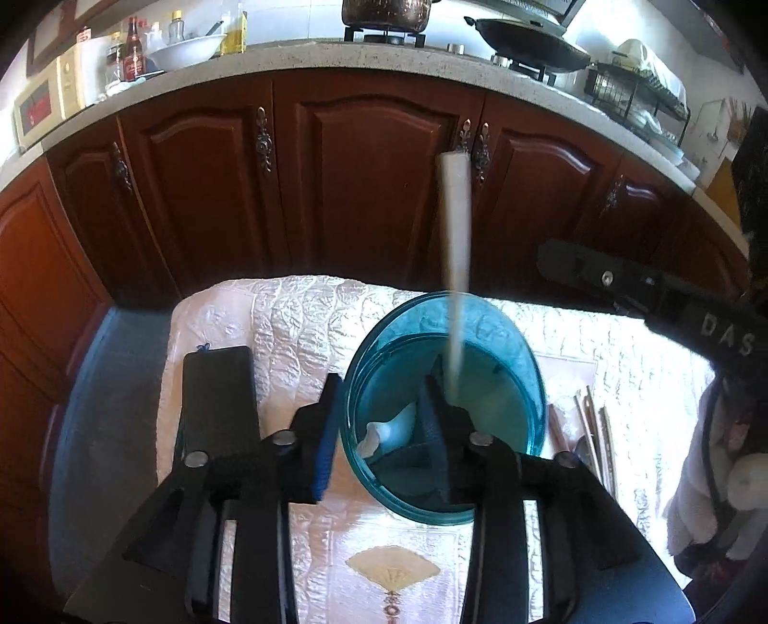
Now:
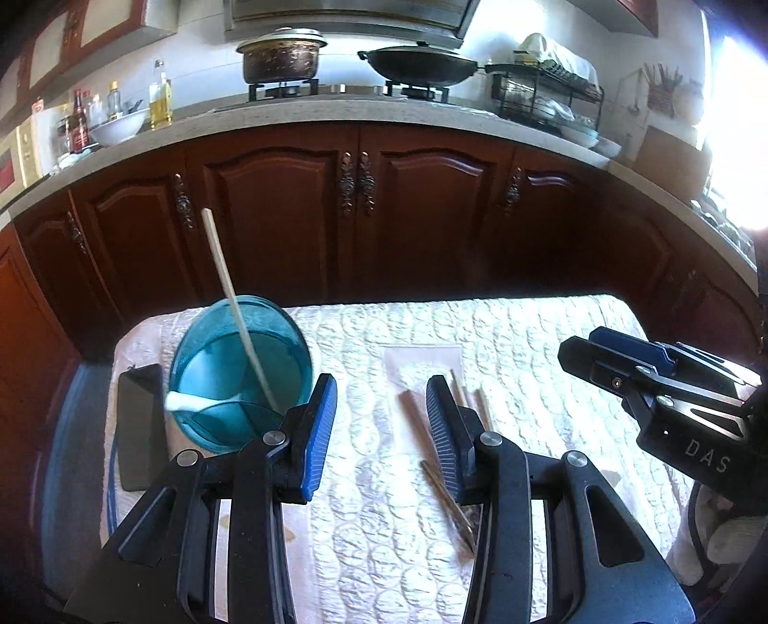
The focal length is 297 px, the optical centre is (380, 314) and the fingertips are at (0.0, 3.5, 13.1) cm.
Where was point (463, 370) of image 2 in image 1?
[594, 388]
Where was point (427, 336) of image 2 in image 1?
[573, 349]
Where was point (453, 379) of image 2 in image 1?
[587, 395]
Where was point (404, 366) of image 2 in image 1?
[550, 377]
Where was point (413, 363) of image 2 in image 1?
[558, 375]
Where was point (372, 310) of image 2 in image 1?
[529, 313]
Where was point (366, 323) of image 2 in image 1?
[525, 328]
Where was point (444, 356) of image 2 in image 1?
[582, 371]
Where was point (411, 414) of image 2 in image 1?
[553, 430]
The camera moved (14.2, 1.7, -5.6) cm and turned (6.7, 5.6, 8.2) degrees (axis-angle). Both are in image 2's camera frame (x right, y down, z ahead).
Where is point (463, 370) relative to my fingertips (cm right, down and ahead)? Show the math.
Same point in image 1: (594, 388)
Lens distortion: too large to triangulate
Depth ≈ 35.5 cm
Right of the camera ≈ 10.4 cm
Down from the camera ≈ 7.0 cm
From the fingertips = (right, down, depth) - fingertips = (10.4, 7.0, 35.5) - (0.0, 3.5, 13.1) = (10.4, 3.5, 22.4) cm
Is that point where the fingertips would close? no
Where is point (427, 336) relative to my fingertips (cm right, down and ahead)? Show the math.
Same point in image 1: (573, 349)
Lens distortion: too large to triangulate
Depth ≈ 35.9 cm
Right of the camera = (x - centre x) * depth / focal length = (427 - 380) * 35.9 / 297 = 5.7 cm
Down from the camera = (y - centre y) * depth / focal length = (336 - 314) * 35.9 / 297 = 2.7 cm
From the fingertips = (right, down, depth) - fingertips = (5.7, 2.7, 35.9) - (0.0, 3.5, 13.1) = (5.7, -0.8, 22.8) cm
Is that point where the fingertips would close? no
